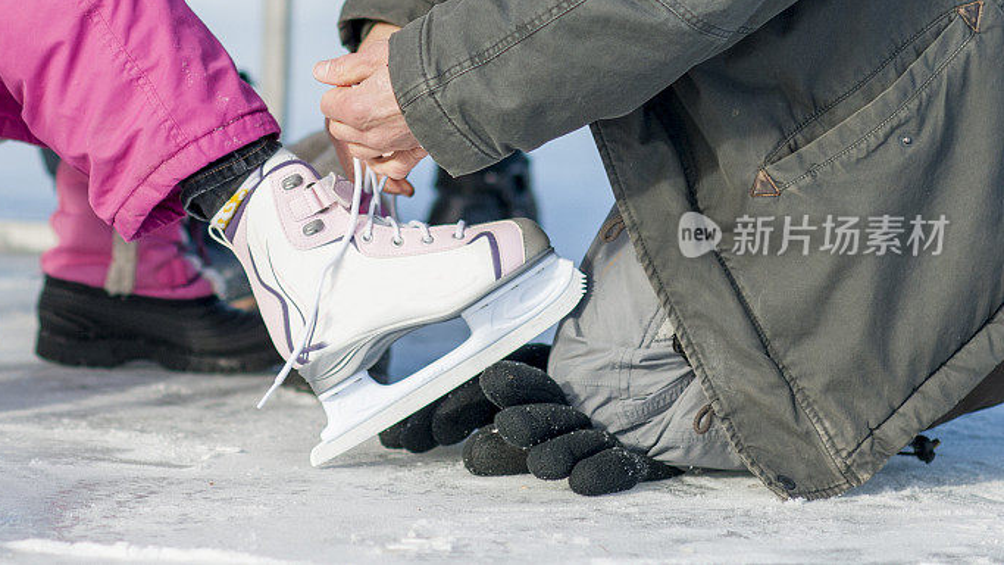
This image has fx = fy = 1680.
(1) Looking at this photo, what's the depth of the ice skate blade at pixel (x=454, y=367) (cm)?
Solution: About 112 centimetres from the camera.
(2) How far is the white ice skate boot at pixel (x=382, y=292) from where the picture was taken (cm)?
Solution: Depth: 112 centimetres.
(3) In three-dimensional space, how far apart are the ice skate blade at pixel (x=454, y=367) and the black glove at pixel (x=550, y=437) (cm)?
Solution: That's roughly 8 centimetres.
(4) Guess how far the black glove at pixel (x=550, y=437) is from the lens. Report lengths in cm.
Solution: The black glove at pixel (x=550, y=437) sits about 114 centimetres away.
